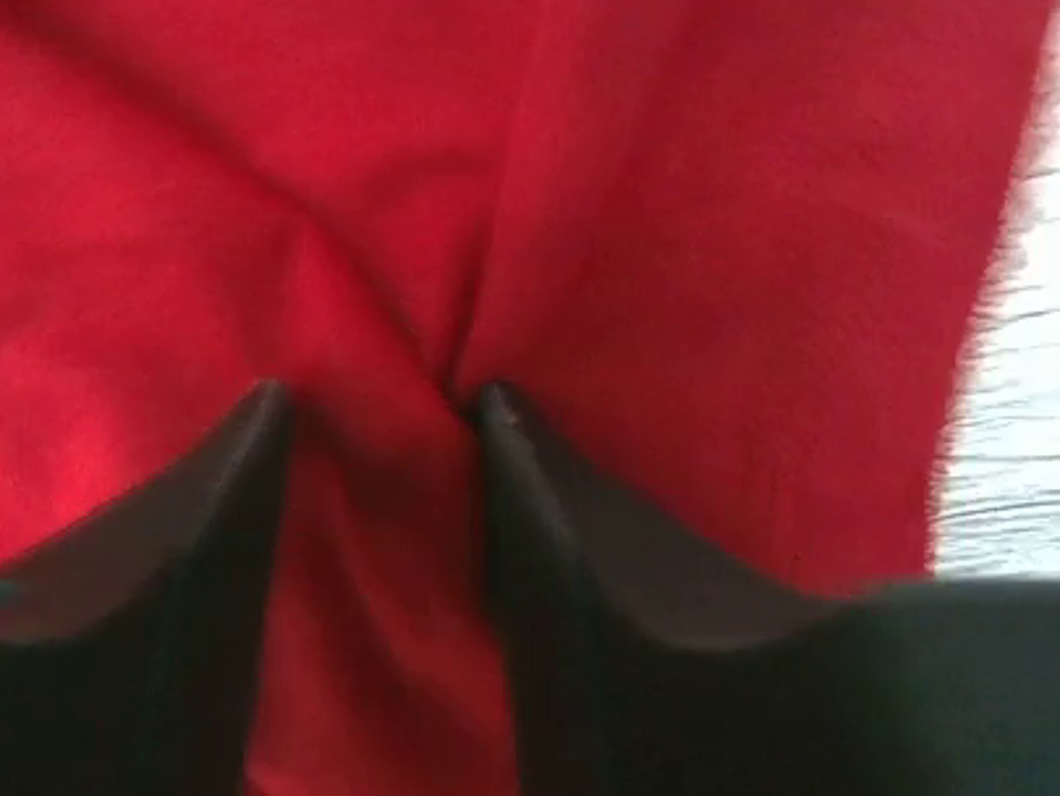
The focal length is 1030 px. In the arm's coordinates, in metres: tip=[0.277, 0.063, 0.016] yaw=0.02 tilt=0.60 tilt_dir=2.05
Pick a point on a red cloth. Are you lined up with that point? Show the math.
Red cloth: at (56, 64)
Going straight down, the gripper lands at: (381, 403)
Error right in the picture ≈ -0.050 m
Error up in the picture ≈ 0.047 m
Picture right, in the arm's axes = (cos(yaw), sin(yaw)) = (cos(0.02), sin(0.02)) = (1.000, 0.020)
Picture up, in the arm's axes = (-sin(yaw), cos(yaw)) = (-0.020, 1.000)
Move = error right * picture right + error up * picture up = -0.050 * (1.000, 0.020) + 0.047 * (-0.020, 1.000) = (-0.051, 0.046) m
New position = tip + move = (0.277, 0.063) + (-0.051, 0.046) = (0.226, 0.109) m
Length of the move = sqrt((-0.051)^2 + 0.046^2) = 0.069 m
Lined up (within 0.02 m)? 0.069 >= 0.02, so no
